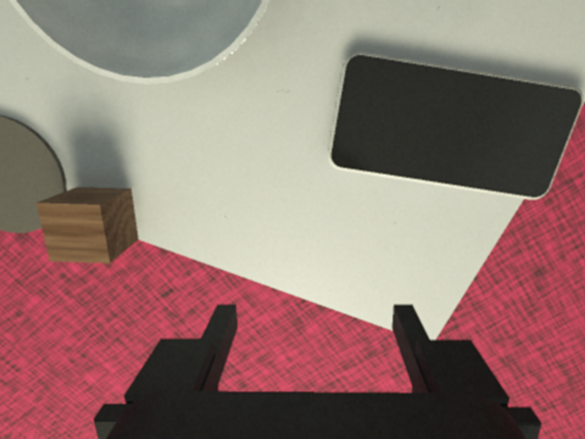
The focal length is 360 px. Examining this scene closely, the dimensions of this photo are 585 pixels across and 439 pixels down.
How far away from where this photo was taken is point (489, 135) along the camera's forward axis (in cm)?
22.8

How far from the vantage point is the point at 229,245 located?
27.5cm

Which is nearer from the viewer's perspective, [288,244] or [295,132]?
[295,132]

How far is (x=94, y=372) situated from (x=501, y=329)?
1.152ft

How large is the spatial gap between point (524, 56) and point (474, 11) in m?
0.043

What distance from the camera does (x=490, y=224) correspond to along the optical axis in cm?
25.6

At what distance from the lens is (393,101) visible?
22.5 cm

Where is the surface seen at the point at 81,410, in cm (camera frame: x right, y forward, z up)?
(-19.6, 34.2, -17.7)

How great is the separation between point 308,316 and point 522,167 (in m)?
0.190

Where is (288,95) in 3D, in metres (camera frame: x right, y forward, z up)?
(-0.002, 0.236, 0.081)

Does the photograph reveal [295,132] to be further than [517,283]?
No

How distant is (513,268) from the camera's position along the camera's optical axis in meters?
0.267

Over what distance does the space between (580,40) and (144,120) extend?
28.3 cm

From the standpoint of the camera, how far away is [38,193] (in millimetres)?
267

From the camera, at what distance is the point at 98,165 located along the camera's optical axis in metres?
0.261

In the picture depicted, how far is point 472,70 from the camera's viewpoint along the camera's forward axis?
0.217 m
